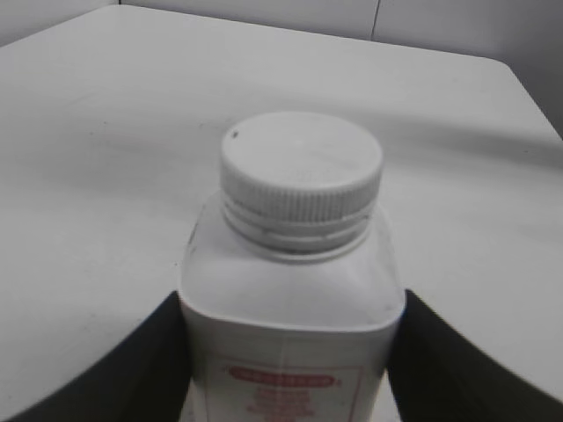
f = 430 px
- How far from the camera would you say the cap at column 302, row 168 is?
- 97 mm
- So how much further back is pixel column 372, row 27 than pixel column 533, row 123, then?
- 167 mm
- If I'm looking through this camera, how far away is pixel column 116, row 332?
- 205 mm
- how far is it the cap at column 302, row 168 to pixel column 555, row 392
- 188 mm
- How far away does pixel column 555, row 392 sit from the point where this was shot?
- 202 mm
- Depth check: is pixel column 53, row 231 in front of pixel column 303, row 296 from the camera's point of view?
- no
